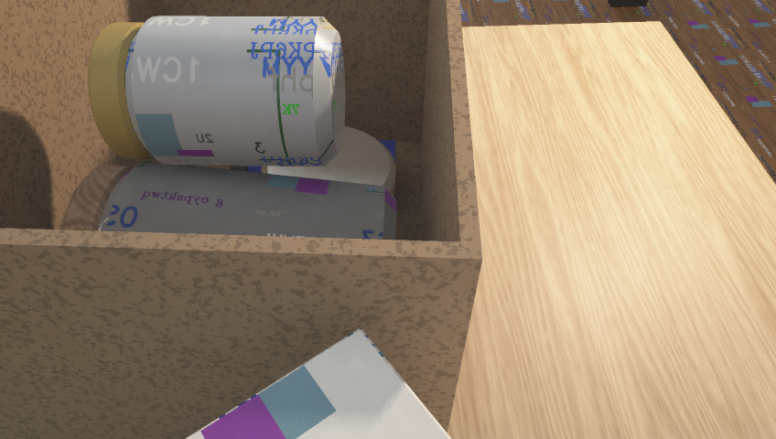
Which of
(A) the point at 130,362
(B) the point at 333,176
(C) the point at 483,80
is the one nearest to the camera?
(A) the point at 130,362

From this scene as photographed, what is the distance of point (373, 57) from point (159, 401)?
0.304 m

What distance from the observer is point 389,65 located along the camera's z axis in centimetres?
44.5

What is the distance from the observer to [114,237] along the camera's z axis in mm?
149

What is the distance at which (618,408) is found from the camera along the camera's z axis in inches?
13.66

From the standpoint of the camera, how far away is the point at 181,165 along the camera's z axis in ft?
0.859

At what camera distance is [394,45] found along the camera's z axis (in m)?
0.432

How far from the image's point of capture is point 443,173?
217 mm

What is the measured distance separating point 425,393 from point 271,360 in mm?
55

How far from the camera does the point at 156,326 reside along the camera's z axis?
0.175 m

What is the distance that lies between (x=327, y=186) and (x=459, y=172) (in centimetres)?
10.7

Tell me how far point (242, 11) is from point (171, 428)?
297 millimetres

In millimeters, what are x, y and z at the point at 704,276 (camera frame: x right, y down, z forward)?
(225, 41, 412)

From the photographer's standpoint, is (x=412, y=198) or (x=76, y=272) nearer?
(x=76, y=272)

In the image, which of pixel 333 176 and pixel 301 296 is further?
pixel 333 176

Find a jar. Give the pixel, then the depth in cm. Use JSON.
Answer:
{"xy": [220, 91], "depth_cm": 22.5}

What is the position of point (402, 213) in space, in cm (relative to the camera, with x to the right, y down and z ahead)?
(1.1, -0.5, 44.7)

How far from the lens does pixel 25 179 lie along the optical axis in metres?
0.267
